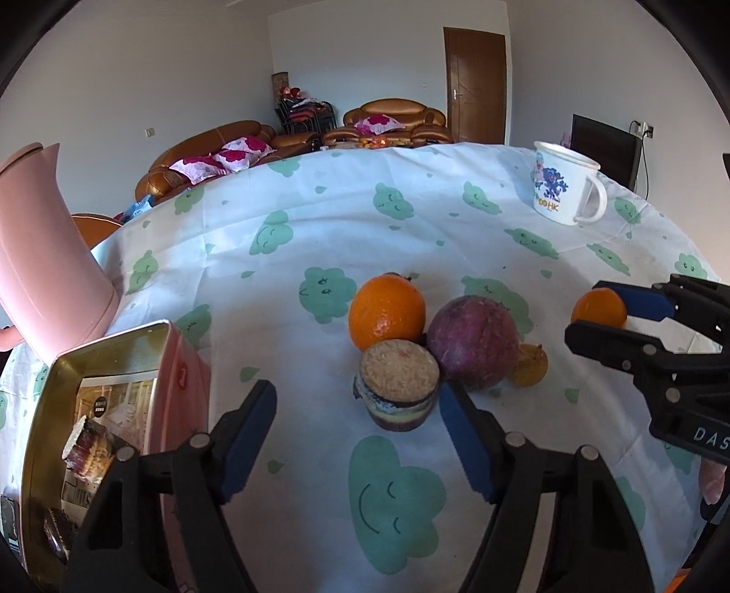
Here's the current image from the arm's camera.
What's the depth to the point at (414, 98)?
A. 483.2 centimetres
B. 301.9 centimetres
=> B
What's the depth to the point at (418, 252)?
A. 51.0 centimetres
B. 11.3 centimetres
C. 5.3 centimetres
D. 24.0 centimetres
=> D
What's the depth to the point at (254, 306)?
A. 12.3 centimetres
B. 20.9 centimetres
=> B
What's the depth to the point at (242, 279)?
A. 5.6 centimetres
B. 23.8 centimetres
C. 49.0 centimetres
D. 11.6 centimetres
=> B
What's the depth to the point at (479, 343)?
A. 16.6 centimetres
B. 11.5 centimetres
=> B
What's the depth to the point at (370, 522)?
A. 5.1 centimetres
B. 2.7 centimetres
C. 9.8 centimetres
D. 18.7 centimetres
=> C
